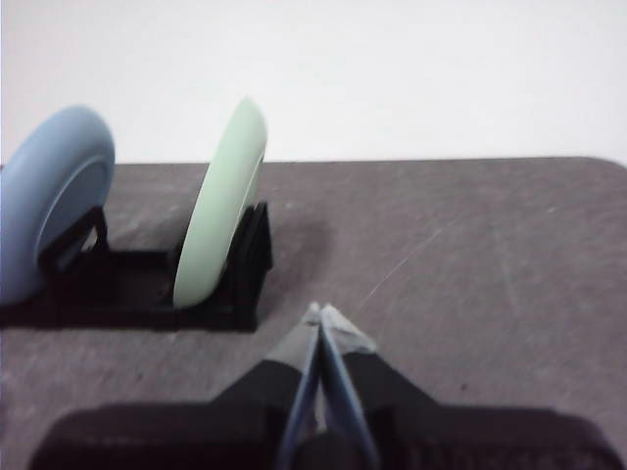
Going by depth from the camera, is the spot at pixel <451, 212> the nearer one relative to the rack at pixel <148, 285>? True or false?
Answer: False
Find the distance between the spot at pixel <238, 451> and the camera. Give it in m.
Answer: 0.053 meters
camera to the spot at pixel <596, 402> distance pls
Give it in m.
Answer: 0.319 meters
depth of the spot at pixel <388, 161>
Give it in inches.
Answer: 31.2 inches
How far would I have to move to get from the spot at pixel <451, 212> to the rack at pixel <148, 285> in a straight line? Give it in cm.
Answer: 39.0 centimeters
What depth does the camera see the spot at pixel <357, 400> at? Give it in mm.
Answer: 81 millimeters
